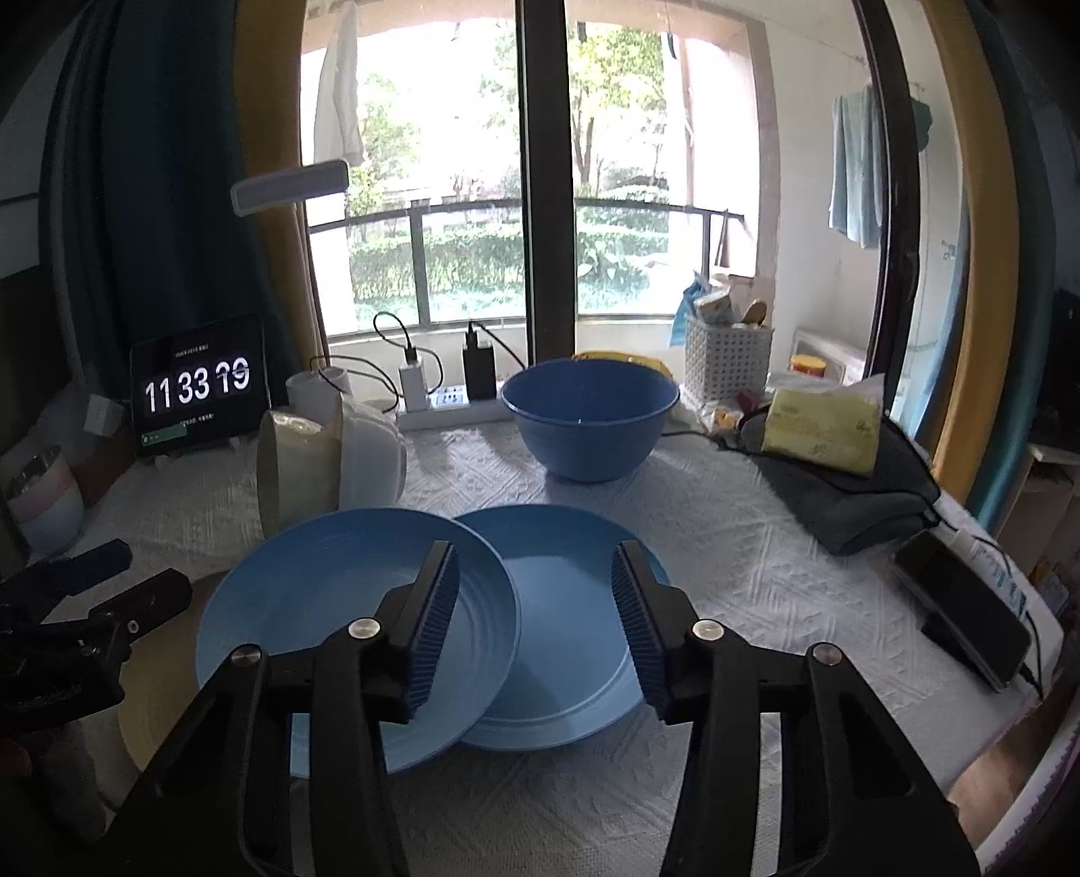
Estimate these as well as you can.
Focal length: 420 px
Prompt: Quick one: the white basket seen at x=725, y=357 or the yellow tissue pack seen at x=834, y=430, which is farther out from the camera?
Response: It would be the white basket.

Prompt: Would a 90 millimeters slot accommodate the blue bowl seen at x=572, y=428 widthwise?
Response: no

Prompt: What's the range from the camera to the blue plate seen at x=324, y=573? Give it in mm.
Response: The depth is 244 millimeters.

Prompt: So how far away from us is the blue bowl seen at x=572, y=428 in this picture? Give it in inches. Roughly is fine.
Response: 12 inches.

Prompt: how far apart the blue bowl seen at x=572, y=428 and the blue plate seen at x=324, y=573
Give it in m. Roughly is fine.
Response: 0.21 meters

